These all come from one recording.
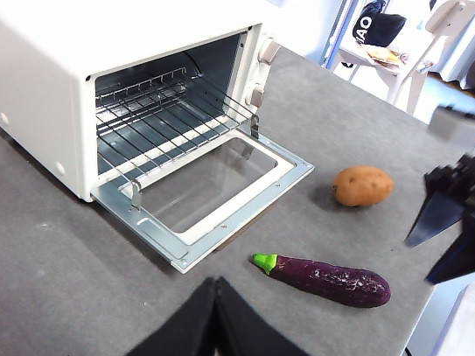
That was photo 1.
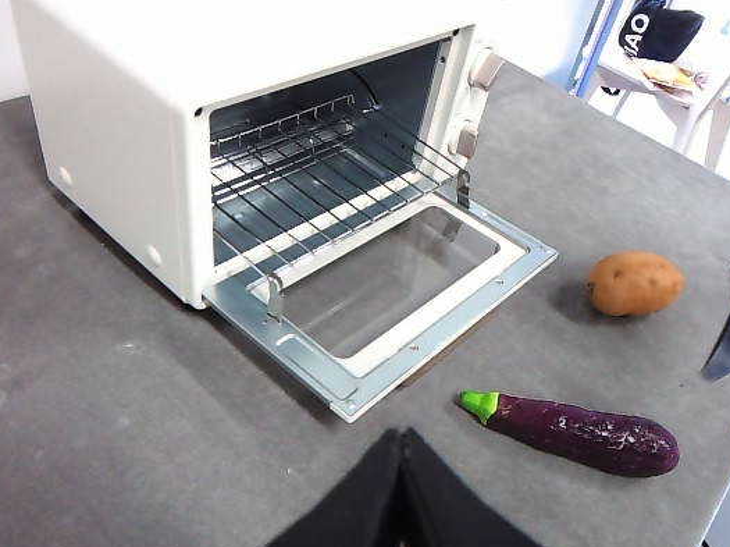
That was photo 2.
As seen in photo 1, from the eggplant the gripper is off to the left.
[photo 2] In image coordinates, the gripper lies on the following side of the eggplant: left.
